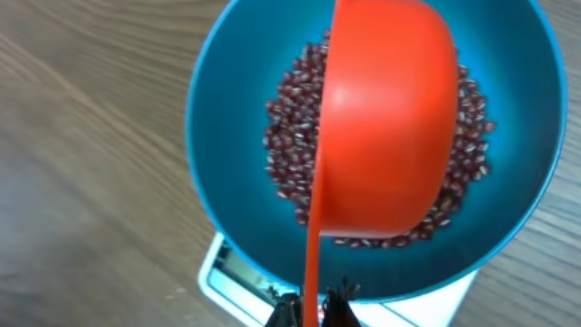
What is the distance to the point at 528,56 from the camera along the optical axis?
0.177 m

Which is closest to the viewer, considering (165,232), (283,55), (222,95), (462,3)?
(462,3)

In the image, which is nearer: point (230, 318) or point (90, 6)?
point (230, 318)

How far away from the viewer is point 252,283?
285 millimetres

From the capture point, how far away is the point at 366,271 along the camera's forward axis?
0.207 meters

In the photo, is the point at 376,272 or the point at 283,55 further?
the point at 283,55

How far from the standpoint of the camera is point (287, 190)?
24.7 cm

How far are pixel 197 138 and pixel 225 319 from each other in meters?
0.150

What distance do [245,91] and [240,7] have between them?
47 millimetres

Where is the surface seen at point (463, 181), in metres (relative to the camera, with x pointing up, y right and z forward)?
(-0.009, 0.089, 0.215)

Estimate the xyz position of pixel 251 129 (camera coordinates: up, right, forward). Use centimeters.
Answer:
(1.9, -2.2, 24.9)

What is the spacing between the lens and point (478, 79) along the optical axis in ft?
0.730

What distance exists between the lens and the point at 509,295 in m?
0.242

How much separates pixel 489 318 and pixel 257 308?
5.57 inches

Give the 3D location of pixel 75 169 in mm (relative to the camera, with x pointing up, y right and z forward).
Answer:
(-5, -179, 377)

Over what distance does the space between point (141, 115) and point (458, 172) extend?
0.832ft

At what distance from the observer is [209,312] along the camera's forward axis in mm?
312

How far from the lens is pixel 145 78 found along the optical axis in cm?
36.2

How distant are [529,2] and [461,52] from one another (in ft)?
0.210

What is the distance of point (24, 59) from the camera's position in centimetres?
41.8

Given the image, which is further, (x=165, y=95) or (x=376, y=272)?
(x=165, y=95)

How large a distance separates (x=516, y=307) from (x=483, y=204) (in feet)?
0.264

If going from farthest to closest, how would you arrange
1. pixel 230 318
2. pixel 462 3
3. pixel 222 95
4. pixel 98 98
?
pixel 98 98 → pixel 230 318 → pixel 222 95 → pixel 462 3
